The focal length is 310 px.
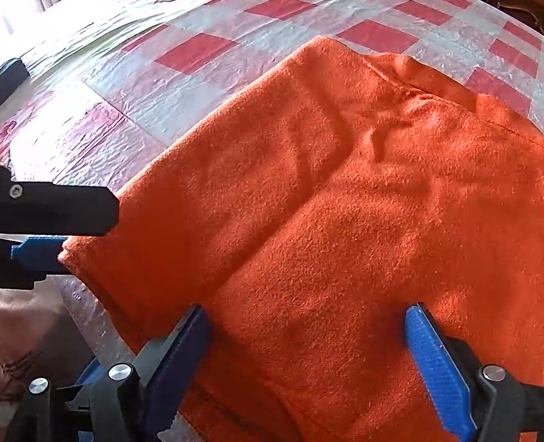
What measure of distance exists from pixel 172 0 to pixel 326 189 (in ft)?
2.68

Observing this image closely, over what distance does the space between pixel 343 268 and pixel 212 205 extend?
6.4 cm

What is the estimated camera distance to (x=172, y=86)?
0.717 ft

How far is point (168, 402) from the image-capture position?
7.2 centimetres

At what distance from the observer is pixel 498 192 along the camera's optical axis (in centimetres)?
12.4

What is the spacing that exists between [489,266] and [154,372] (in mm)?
134

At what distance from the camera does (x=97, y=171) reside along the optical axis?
184mm

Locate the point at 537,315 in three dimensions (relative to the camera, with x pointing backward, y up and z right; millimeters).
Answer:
(-95, -41, 116)

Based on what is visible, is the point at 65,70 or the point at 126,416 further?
the point at 65,70

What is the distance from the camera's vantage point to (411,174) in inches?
5.38

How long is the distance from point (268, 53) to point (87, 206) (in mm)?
199

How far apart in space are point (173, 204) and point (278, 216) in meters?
0.05

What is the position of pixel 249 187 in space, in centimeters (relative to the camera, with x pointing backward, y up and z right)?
(-14.3, 1.5, -1.1)

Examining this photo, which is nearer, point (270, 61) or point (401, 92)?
point (401, 92)

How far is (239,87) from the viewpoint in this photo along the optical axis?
20.7 centimetres

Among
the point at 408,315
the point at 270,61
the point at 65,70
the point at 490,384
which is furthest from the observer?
the point at 65,70

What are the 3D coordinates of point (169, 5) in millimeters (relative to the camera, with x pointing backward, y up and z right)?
(-622, 545, -276)

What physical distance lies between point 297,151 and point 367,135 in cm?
3.8

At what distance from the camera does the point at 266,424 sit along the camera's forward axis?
9.6 centimetres

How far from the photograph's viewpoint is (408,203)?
130 millimetres

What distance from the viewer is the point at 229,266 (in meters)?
0.13

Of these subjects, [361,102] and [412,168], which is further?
[361,102]

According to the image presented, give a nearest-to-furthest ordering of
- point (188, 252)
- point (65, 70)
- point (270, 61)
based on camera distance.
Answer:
point (188, 252)
point (270, 61)
point (65, 70)
